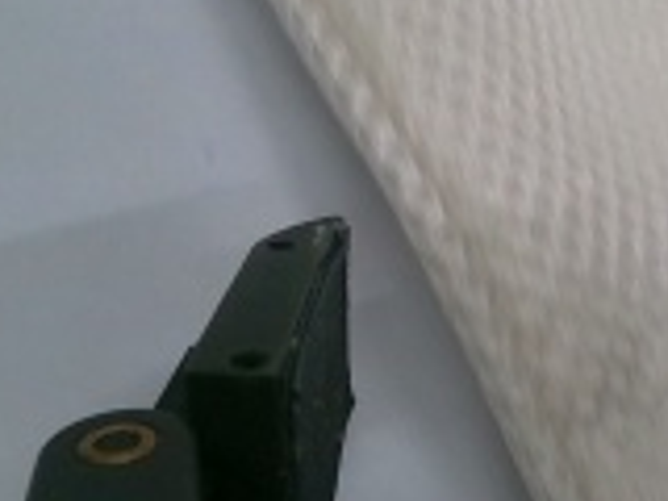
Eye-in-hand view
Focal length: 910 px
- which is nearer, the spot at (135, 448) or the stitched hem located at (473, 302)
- the spot at (135, 448)
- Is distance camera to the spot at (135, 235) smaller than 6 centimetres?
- no
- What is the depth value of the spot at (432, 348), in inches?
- 4.6 inches
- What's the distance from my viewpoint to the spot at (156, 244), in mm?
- 125 millimetres
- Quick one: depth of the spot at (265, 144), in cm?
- 13.3 centimetres
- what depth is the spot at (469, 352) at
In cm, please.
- 11.2 centimetres
